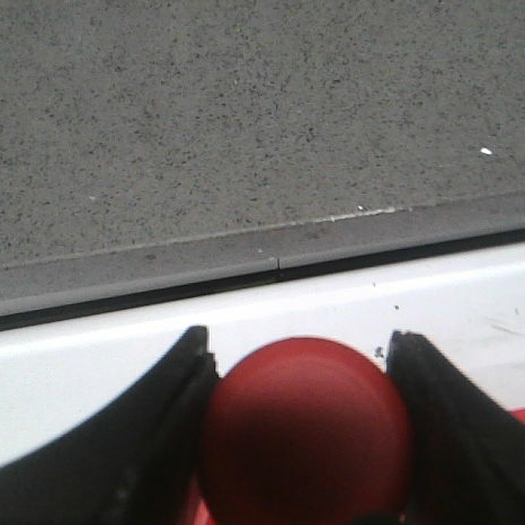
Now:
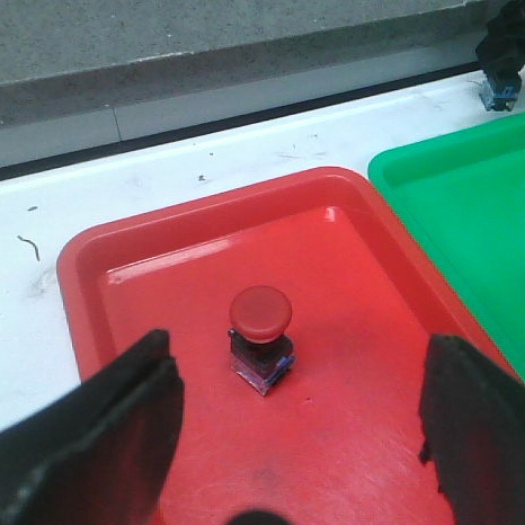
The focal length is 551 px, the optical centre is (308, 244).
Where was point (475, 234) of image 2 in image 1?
out of view
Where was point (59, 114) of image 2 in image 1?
[207, 266]
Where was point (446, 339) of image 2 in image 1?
on the gripper
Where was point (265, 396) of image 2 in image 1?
out of view
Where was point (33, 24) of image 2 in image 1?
[185, 117]
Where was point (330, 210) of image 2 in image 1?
out of view
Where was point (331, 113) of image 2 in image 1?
out of view
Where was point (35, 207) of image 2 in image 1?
hidden
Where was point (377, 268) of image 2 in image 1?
out of view
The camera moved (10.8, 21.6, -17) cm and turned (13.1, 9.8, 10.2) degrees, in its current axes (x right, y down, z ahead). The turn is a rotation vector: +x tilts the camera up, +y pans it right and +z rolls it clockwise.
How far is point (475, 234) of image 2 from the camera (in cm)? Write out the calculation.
Match in image 1: out of view, so can't triangulate
Depth by eye ≈ 49.2 cm
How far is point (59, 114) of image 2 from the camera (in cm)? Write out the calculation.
Match in image 1: (207, 266)
Lens distortion: small
With the camera's turn undone = (207, 266) rotated by (-13.1, -9.8, -10.2) degrees = (117, 428)
Disparity in y = 428 - 114 = 314 px
Pixels from centre = 428 - 244 = 184 px
Depth = (focal length · move down - pixels from centre · move ahead) / disparity = (551 · 21.6 - 184 · (-17)) / 314 = (11901.6 - (-3128)) / 314 = 15029.6 / 314 = 47.9 cm
